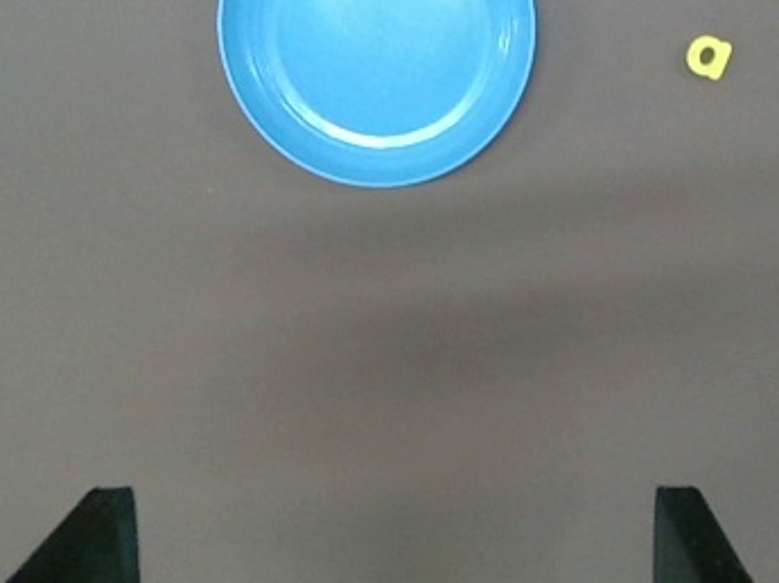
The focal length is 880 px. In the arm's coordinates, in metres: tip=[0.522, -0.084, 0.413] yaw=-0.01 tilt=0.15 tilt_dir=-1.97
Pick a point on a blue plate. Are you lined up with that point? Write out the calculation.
Blue plate: pixel (373, 16)
Where the gripper would land: (474, 127)
Offset right in the image ≈ -0.064 m
Offset up in the image ≈ 0.069 m
Image right, in the arm's axes = (cos(yaw), sin(yaw)) = (cos(-0.01), sin(-0.01)) = (1.000, -0.010)
Image up, in the arm's axes = (-sin(yaw), cos(yaw)) = (0.010, 1.000)
Move = offset right × image right + offset up × image up = -0.064 × (1.000, -0.010) + 0.069 × (0.010, 1.000) = (-0.063, 0.070) m
Goal = tip + move = (0.522, -0.084) + (-0.063, 0.070) = (0.459, -0.014) m
Distance to move = √((-0.063)² + 0.070²) = 0.094 m
Lined up (within 0.02 m)? 0.094 ≥ 0.02, so no
